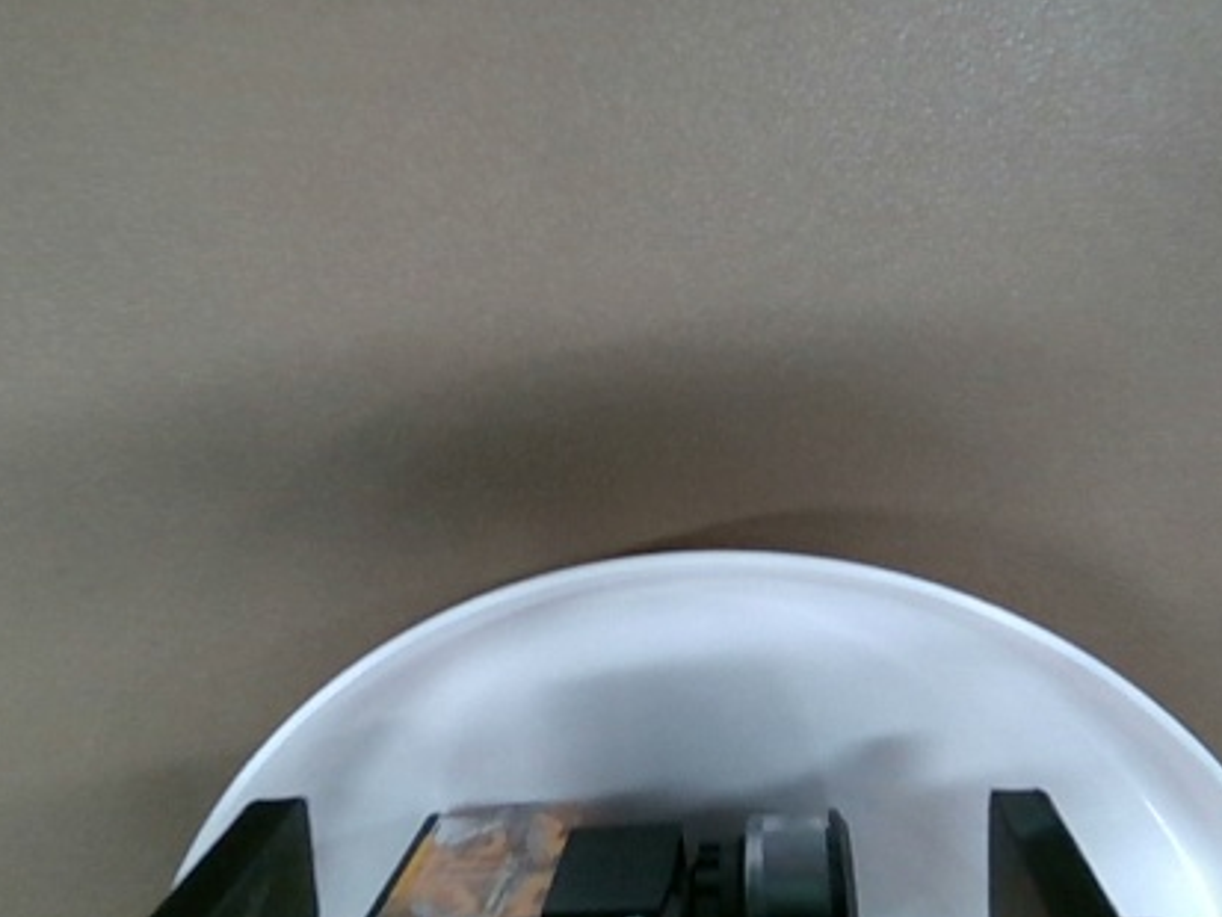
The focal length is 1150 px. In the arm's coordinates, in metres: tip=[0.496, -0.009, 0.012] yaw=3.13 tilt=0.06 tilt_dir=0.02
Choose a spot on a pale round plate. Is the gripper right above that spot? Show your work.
Pale round plate: at (702, 687)
Spot straight below the gripper: (661, 767)
Gap right in the image ≈ 0.007 m
Gap up in the image ≈ 0.014 m
Image right, in the arm's axes = (cos(yaw), sin(yaw)) = (cos(3.13), sin(3.13)) = (-1.000, 0.012)
Image up, in the arm's axes = (-sin(yaw), cos(yaw)) = (-0.012, -1.000)
Move = gap right * image right + gap up * image up = 0.007 * (-1.000, 0.012) + 0.014 * (-0.012, -1.000) = (-0.007, -0.014) m
New position = tip + move = (0.496, -0.009) + (-0.007, -0.014) = (0.489, -0.023) m
Length of the move = sqrt((-0.007)^2 + (-0.014)^2) = 0.016 m
Lined up (within 0.02 m)? 0.016 < 0.02, so yes
